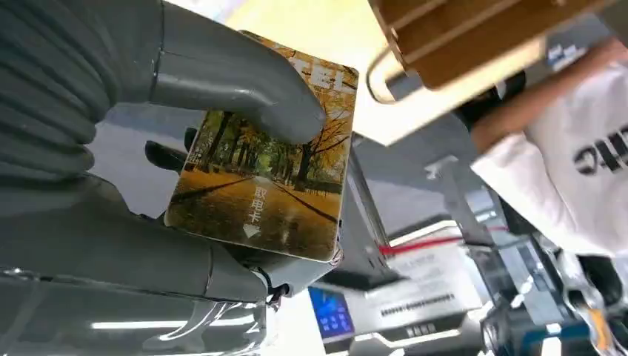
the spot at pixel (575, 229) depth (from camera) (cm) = 67
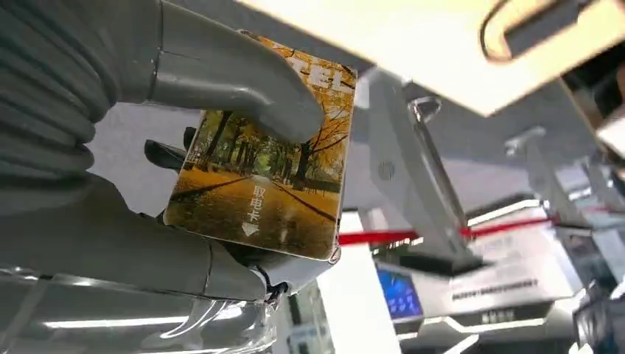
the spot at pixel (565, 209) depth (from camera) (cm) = 265
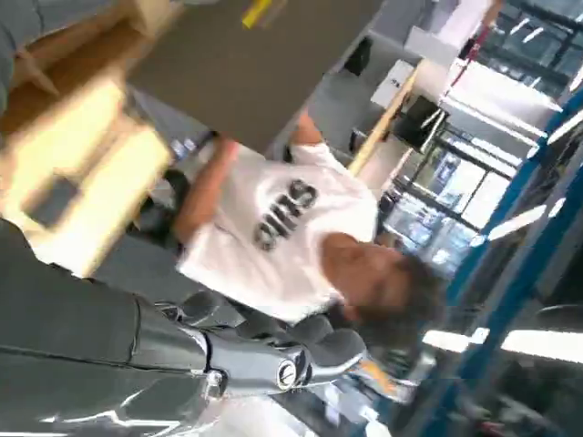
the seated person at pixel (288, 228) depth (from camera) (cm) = 87
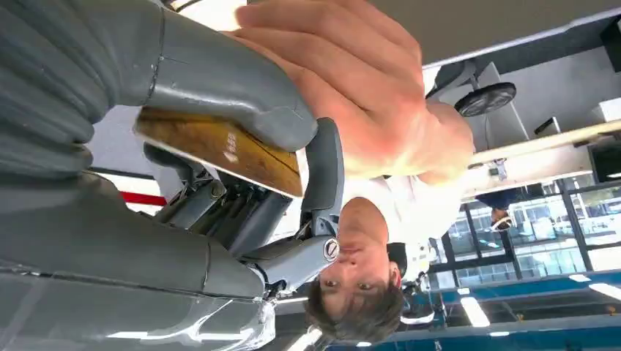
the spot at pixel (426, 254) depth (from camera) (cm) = 182
